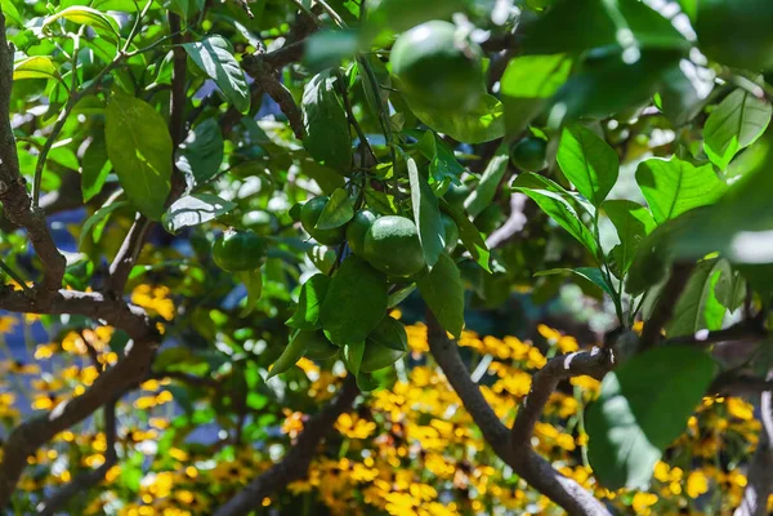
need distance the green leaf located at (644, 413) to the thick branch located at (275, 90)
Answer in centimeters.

Around 63.2 cm.

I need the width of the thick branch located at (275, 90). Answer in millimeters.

About 16 mm, judging by the image.

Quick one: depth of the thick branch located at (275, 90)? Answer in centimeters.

I'd say 122.6 cm.

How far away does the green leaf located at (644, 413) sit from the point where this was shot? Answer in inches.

Approximately 26.9 in.

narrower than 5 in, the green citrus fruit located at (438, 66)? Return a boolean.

true

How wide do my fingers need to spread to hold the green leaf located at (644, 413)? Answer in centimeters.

Roughly 4.7 cm.

